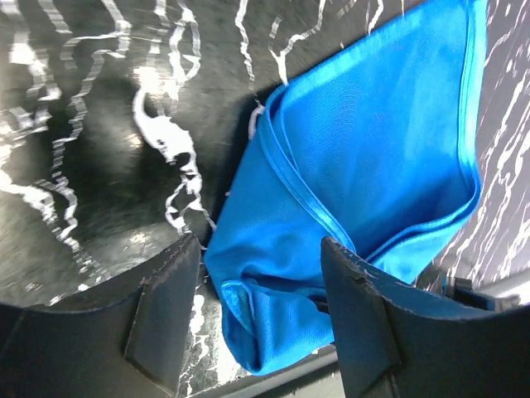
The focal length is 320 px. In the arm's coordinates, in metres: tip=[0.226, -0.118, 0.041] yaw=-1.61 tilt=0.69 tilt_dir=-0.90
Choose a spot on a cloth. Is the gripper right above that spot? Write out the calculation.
Cloth: at (359, 157)
Spot straight below the gripper: (234, 219)
Offset right in the picture ≈ 0.094 m
Offset up in the picture ≈ 0.018 m
Picture right, in the arm's axes = (cos(yaw), sin(yaw)) = (cos(-1.61), sin(-1.61)) = (-0.039, -0.999)
Picture up, in the arm's axes = (-sin(yaw), cos(yaw)) = (0.999, -0.039)
Move = offset right × picture right + offset up × picture up = 0.094 × (-0.039, -0.999) + 0.018 × (0.999, -0.039) = (0.014, -0.095) m
New position = tip + move = (0.226, -0.118) + (0.014, -0.095) = (0.240, -0.213) m
Length of the move = √(0.014² + (-0.095)²) = 0.096 m
Lined up (within 0.02 m)? 0.096 ≥ 0.02, so no
